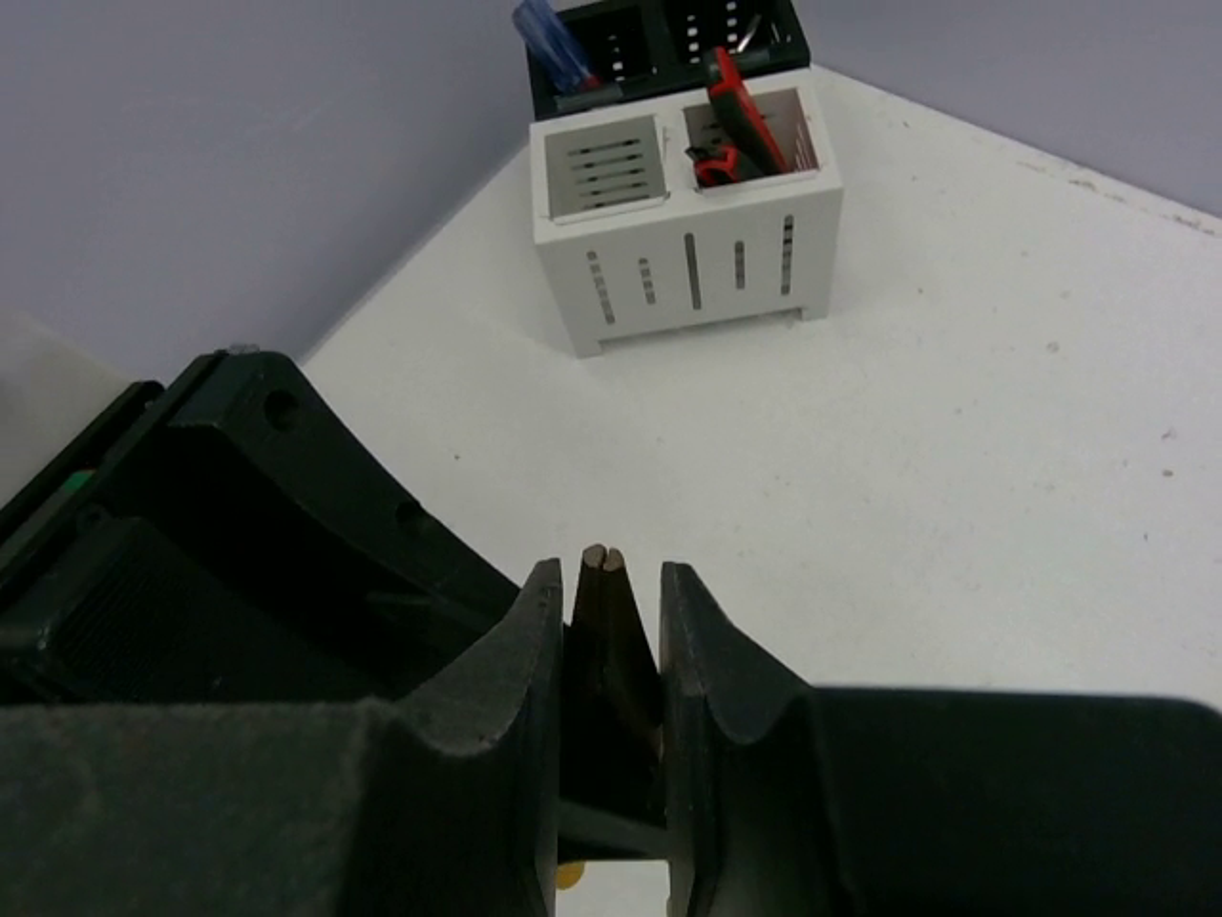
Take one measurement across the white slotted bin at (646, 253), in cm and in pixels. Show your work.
Real size ≈ 18.2 cm
Edge pixels: (538, 248), (841, 186)
Apparent size = sqrt((841 - 538)^2 + (248 - 186)^2) = 309 px
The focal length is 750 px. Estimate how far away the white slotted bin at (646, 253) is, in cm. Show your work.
Distance from the camera = focal length * real size / apparent size = 750 * 18.2 / 309 = 44.2 cm
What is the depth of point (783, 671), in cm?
9.1
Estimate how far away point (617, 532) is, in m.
0.508
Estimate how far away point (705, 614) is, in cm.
11.1
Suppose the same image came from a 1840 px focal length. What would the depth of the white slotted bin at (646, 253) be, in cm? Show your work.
Distance from the camera = focal length * real size / apparent size = 1840 * 18.2 / 309 = 108.4 cm
